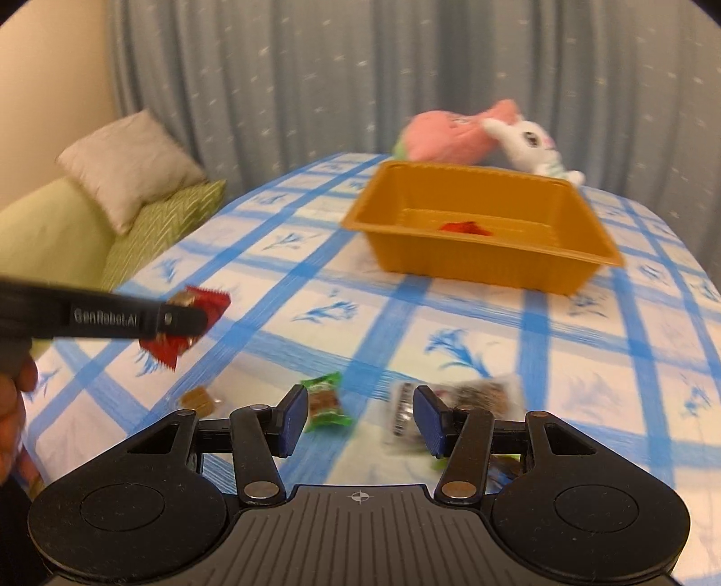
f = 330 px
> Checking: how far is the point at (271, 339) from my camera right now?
27.5 centimetres
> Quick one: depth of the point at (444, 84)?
68.3 centimetres
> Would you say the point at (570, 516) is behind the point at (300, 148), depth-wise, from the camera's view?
Nope
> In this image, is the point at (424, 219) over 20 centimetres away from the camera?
Yep
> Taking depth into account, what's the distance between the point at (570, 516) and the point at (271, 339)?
25.8 centimetres
